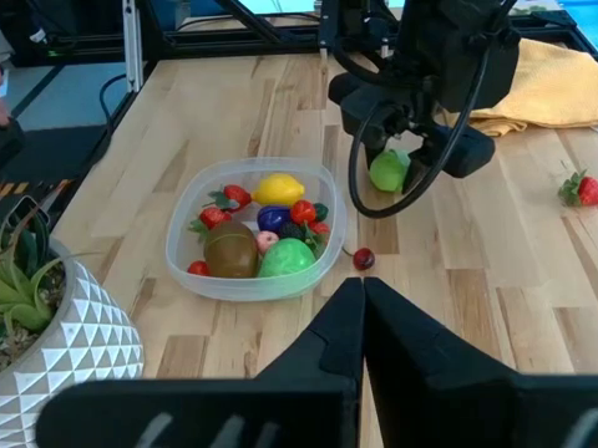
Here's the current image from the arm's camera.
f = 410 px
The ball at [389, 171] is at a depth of 44.4 centimeters.
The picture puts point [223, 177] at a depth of 48.2 centimeters.
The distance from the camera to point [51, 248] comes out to 29.5 centimeters.
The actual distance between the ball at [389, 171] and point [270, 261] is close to 17.1 centimeters.
